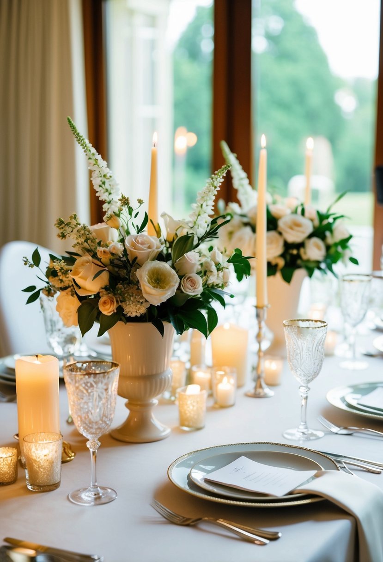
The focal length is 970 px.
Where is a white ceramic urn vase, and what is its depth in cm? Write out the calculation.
Position in the image: (142, 376)
Endpoints: (141, 442), (142, 322)
Apparent size = √((142 − 141)² + (442 − 322)²) = 120 px
Actual size ≈ 20.8 cm
Depth = focal length × actual size ÷ apparent size = 970 × 20.8 ÷ 120 = 168.1 cm
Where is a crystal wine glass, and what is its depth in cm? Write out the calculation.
Position in the image: (93, 416)
Endpoints: (91, 361), (93, 504)
Apparent size = √((93 − 91)² + (504 − 361)²) = 143 px
Actual size ≈ 21.1 cm
Depth = focal length × actual size ÷ apparent size = 970 × 21.1 ÷ 143 = 143.1 cm
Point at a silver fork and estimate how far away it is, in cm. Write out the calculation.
Position in the image: (220, 522)
Endpoints: (151, 506), (278, 538)
Apparent size = √((278 − 151)² + (538 − 506)²) = 131 px
Actual size ≈ 18.1 cm
Depth = focal length × actual size ÷ apparent size = 970 × 18.1 ÷ 131 = 134.0 cm
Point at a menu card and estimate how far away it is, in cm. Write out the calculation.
Position in the image: (259, 476)
Endpoints: (206, 474), (310, 480)
Apparent size = √((310 − 206)² + (480 − 474)²) = 104 px
Actual size ≈ 15.6 cm
Depth = focal length × actual size ÷ apparent size = 970 × 15.6 ÷ 104 = 145.5 cm
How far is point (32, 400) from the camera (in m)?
1.59
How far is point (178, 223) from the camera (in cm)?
168.7
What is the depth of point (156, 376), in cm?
170.3
